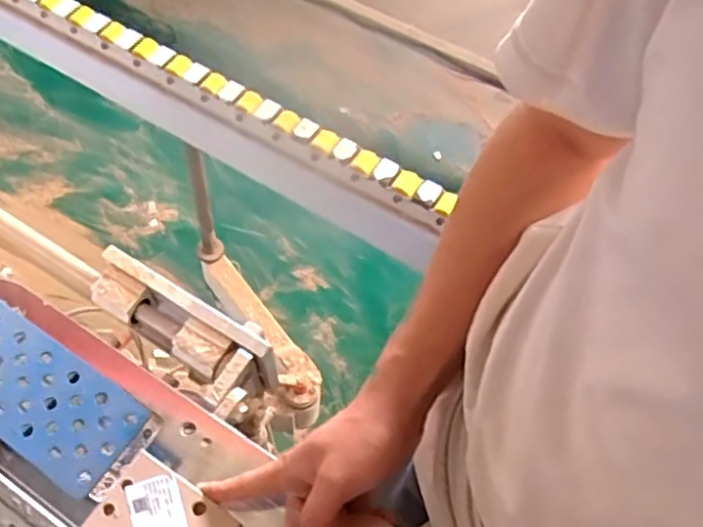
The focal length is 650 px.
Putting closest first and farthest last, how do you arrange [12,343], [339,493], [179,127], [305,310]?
[339,493], [12,343], [179,127], [305,310]

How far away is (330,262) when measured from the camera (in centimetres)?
170.1

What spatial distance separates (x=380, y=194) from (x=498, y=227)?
23.2cm

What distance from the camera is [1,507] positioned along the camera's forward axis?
0.47m

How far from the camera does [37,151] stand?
5.606 feet

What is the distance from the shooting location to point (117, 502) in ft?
1.58

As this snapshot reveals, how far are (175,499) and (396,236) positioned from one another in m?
0.40

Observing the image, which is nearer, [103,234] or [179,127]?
[179,127]

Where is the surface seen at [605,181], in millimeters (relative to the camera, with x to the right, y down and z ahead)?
(127, -41, 344)

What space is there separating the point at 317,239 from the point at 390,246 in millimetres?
939

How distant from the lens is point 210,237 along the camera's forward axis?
40.47 inches

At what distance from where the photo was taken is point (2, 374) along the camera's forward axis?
18.62 inches

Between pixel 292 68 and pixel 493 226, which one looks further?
pixel 292 68

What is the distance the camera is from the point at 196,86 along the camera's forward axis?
722mm

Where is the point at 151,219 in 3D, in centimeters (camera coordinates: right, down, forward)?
(-52.1, -11.5, 165.1)

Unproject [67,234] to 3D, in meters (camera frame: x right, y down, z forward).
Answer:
(-0.736, -0.078, 1.629)

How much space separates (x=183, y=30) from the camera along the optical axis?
196.0 cm

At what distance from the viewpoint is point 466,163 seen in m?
1.84

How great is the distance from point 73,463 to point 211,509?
4.46 inches

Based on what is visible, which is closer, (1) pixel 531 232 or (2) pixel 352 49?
(1) pixel 531 232

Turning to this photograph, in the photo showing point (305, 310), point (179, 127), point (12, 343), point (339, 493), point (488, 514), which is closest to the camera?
point (488, 514)

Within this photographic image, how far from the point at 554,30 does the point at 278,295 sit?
50.72 inches

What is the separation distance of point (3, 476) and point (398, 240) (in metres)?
0.48
